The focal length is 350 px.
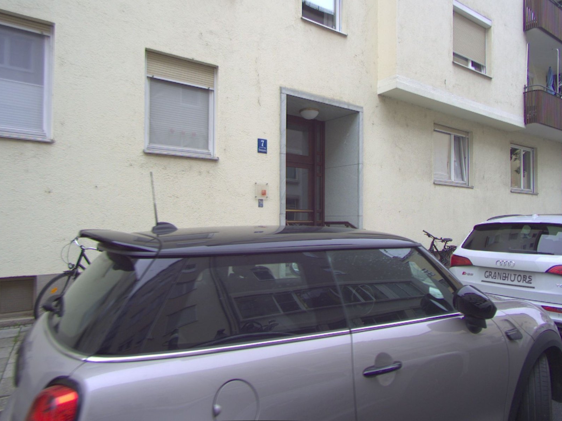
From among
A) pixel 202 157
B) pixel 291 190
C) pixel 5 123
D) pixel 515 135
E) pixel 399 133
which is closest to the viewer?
pixel 5 123

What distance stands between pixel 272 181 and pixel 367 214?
104 inches

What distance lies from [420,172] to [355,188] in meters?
2.37

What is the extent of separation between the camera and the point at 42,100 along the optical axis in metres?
4.50

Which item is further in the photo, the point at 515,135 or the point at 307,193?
the point at 515,135

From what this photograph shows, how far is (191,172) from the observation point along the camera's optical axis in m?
5.52

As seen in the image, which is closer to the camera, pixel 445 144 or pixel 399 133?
pixel 399 133

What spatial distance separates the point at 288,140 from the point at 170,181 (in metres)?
4.85

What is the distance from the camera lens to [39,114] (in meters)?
4.48

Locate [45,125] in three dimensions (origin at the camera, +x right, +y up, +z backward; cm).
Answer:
(-317, 110, -448)

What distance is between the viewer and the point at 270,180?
636 centimetres

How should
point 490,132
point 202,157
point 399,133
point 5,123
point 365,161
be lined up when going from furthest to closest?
point 490,132 > point 399,133 > point 365,161 > point 202,157 > point 5,123

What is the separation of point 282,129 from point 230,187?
1541mm

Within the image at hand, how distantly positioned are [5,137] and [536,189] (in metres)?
15.0

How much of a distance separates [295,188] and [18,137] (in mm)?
6317

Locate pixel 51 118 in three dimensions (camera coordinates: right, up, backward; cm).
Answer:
(-305, 117, -444)

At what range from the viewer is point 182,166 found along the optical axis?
17.9 ft

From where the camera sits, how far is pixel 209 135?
5830 mm

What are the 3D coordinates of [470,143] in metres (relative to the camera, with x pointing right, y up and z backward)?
(5.43, 1.85, -10.27)

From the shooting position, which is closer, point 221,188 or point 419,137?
point 221,188

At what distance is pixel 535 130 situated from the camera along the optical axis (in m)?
12.1

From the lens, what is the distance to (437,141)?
971cm

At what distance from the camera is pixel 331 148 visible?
8063mm
